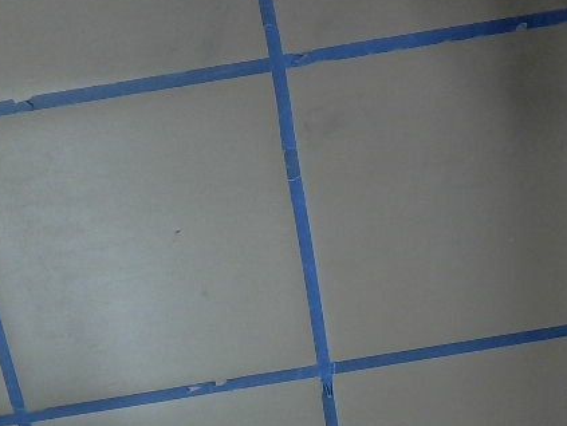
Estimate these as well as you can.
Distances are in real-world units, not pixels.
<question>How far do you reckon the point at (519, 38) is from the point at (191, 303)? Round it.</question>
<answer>Roughly 31 cm in a straight line.</answer>
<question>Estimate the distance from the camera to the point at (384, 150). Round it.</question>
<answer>That's 45 cm.</answer>
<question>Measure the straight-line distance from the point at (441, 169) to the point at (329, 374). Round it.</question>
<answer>I'd say 18 cm.</answer>
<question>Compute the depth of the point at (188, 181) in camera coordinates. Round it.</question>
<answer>46 cm from the camera.</answer>
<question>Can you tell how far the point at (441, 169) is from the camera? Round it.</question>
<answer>It's roughly 46 cm from the lens.</answer>
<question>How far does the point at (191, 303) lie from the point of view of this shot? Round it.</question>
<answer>48 cm or so.</answer>
